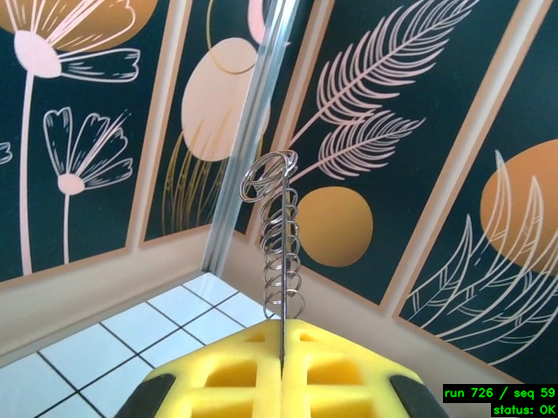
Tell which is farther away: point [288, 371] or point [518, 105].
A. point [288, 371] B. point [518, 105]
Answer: B. point [518, 105]
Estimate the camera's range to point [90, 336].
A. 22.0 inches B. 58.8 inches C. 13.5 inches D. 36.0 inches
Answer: A. 22.0 inches
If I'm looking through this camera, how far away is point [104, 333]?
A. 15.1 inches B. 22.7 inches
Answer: B. 22.7 inches
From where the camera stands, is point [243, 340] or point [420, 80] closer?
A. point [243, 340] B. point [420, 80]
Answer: A. point [243, 340]
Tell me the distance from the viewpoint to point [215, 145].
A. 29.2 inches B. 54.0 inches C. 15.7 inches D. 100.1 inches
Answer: A. 29.2 inches
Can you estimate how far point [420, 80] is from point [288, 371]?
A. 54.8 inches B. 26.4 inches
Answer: B. 26.4 inches
